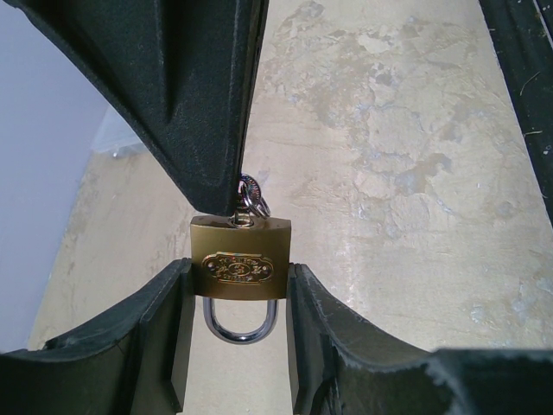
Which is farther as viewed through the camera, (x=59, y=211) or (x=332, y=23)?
(x=59, y=211)

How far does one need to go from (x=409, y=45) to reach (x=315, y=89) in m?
0.108

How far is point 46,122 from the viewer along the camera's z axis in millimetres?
693

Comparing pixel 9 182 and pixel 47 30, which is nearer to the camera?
pixel 47 30

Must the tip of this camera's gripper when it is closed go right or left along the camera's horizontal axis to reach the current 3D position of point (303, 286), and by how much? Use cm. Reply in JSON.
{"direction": "right", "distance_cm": 2.2}

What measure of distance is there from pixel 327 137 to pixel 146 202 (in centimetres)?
29.8

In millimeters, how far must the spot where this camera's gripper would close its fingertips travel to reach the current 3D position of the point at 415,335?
176

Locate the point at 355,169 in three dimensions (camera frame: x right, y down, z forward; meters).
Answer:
(0.075, -0.037, 0.357)

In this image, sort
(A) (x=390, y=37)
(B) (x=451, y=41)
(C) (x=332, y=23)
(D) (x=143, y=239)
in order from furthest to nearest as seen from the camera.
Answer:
(D) (x=143, y=239) → (C) (x=332, y=23) → (A) (x=390, y=37) → (B) (x=451, y=41)

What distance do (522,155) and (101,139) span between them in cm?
62.4

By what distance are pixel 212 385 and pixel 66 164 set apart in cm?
56.7

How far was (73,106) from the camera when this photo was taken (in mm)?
749

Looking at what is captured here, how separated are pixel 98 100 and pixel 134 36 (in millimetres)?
810

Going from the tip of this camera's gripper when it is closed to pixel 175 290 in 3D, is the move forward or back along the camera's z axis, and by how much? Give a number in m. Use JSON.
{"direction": "back", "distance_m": 0.037}

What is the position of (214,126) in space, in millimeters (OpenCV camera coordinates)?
(-19, -24, 110)

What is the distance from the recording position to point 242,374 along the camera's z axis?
0.331 metres

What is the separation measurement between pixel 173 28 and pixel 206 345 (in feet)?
1.086

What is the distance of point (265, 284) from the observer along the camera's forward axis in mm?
137

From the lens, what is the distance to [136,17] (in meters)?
0.096

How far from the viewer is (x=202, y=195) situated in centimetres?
12.5

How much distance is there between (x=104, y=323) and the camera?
8.2 centimetres

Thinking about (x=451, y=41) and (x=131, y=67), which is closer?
(x=131, y=67)

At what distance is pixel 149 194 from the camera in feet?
1.812

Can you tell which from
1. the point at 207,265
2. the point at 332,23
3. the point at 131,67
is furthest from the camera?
the point at 332,23

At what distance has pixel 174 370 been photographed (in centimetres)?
9.8

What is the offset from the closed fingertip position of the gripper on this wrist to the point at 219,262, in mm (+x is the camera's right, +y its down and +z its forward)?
(-7, -6, -14)

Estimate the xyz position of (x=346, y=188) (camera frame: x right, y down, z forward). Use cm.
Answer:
(6.6, -1.8, 35.4)
